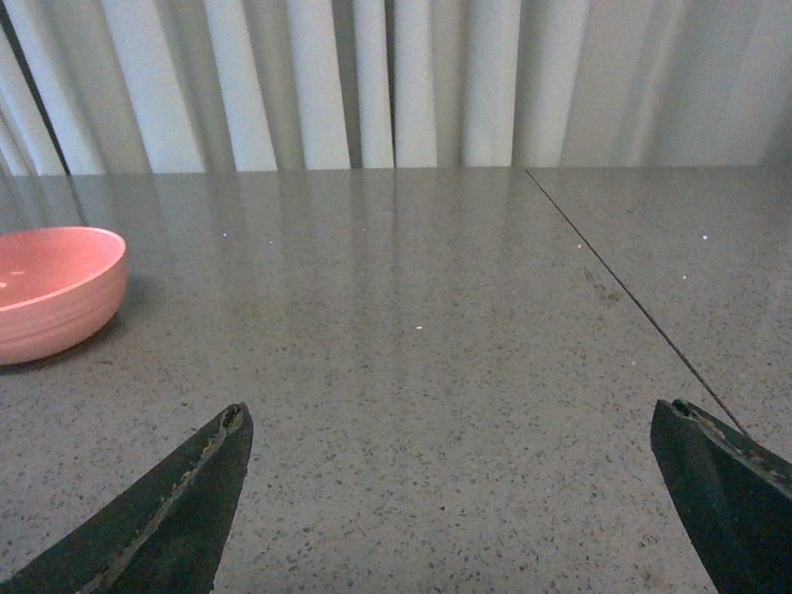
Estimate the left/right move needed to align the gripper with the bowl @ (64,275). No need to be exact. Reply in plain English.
That's 0.27 meters left.
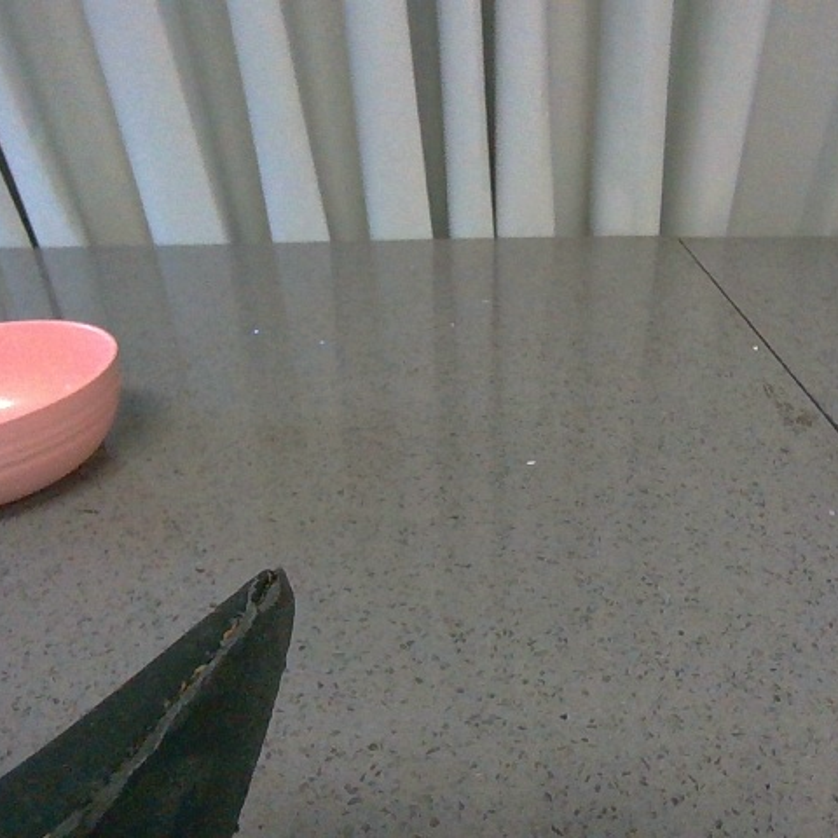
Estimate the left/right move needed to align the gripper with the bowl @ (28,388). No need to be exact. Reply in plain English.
That's 0.27 meters left.
